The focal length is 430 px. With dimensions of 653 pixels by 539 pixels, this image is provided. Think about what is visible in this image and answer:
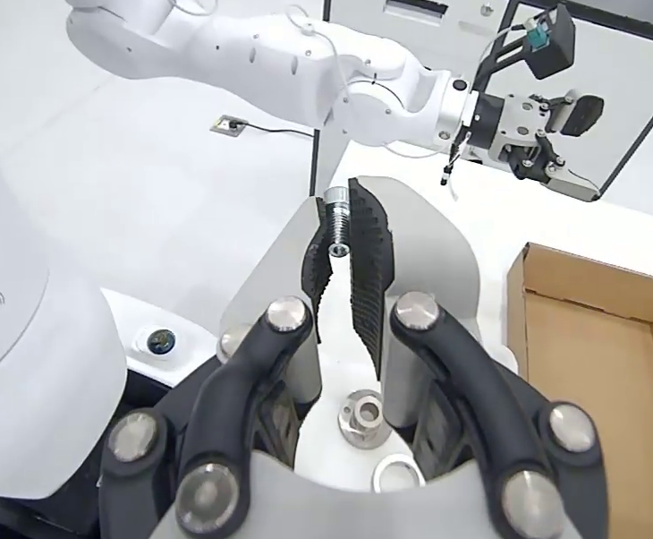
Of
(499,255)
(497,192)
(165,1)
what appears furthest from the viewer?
(497,192)

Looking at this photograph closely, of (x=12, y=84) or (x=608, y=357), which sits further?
(x=12, y=84)

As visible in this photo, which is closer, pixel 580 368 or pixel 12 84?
pixel 580 368

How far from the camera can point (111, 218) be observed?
1.40 metres

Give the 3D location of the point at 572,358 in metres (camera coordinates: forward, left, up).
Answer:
(0.511, -0.294, -0.111)

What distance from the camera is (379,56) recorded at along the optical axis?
0.40 m

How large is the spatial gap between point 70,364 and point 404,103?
0.37 m

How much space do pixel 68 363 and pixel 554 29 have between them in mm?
490

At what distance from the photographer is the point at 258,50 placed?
0.42m

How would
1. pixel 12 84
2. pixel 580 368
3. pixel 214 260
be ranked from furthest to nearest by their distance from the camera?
pixel 12 84, pixel 214 260, pixel 580 368

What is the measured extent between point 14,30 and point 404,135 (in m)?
2.42

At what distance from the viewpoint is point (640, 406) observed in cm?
48.0

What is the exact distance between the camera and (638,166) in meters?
1.85

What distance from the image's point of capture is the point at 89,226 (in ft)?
4.51

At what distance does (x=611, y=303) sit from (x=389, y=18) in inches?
25.15

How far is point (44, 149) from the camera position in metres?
1.56

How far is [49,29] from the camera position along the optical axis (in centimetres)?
203.9

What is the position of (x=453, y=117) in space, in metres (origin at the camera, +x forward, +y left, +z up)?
(0.408, -0.122, 0.150)

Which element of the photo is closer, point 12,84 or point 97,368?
point 97,368

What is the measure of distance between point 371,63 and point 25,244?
326 mm

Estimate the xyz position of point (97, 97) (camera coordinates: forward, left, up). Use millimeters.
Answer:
(1758, 934, 692)

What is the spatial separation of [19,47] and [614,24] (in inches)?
92.63

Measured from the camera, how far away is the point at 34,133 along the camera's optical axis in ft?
5.27
